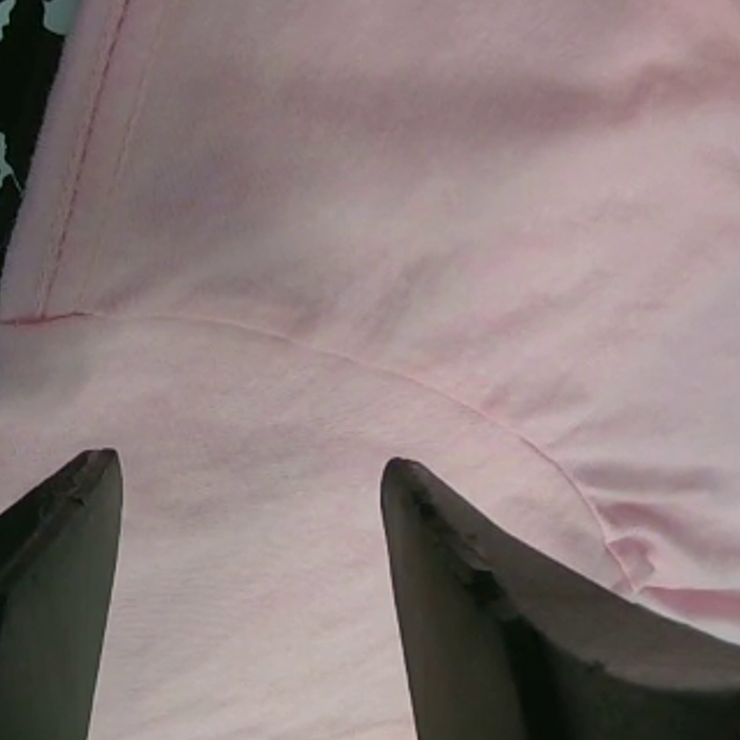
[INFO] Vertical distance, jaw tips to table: 3.2 centimetres
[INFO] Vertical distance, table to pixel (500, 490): 0.0 centimetres
